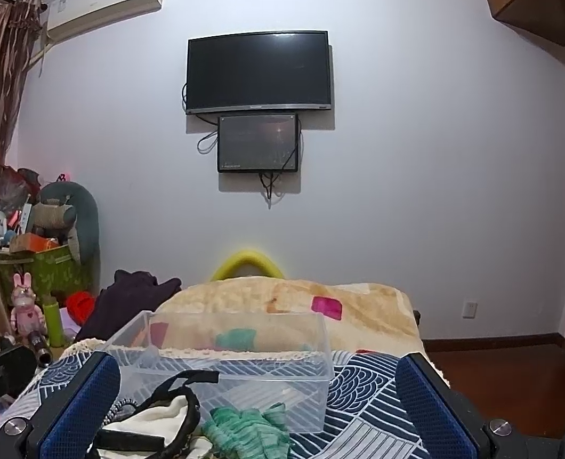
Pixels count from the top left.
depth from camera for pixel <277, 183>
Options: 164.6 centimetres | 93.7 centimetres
164.6 centimetres
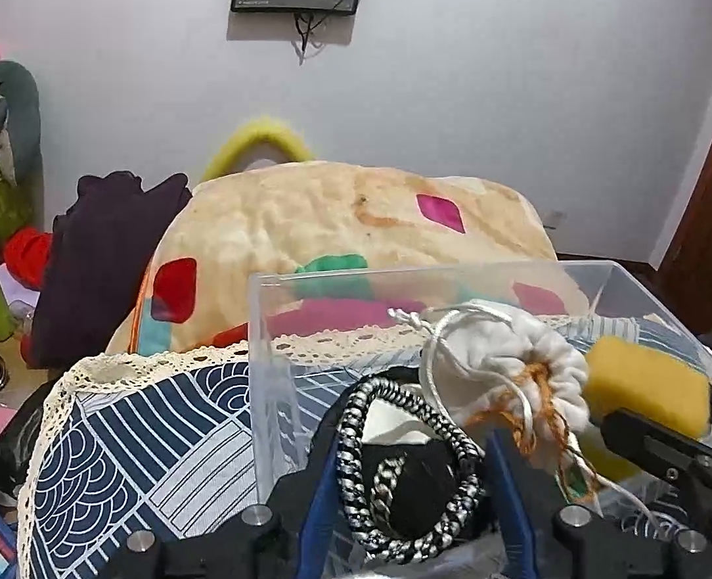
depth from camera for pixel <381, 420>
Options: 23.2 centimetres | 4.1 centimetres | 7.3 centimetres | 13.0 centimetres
13.0 centimetres
